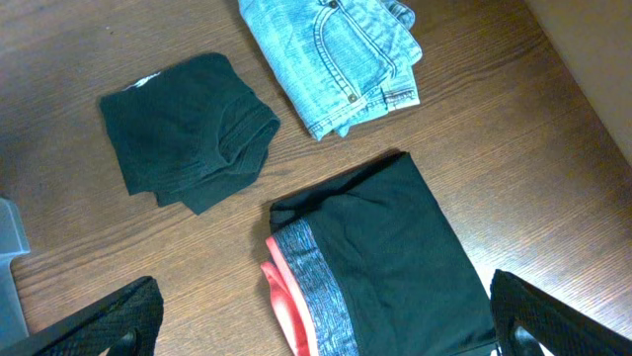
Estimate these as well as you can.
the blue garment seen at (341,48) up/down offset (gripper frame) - Up 0.053 meters
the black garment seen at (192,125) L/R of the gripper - Left
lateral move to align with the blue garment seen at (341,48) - Right 0.029 meters
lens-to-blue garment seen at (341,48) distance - 0.351 meters
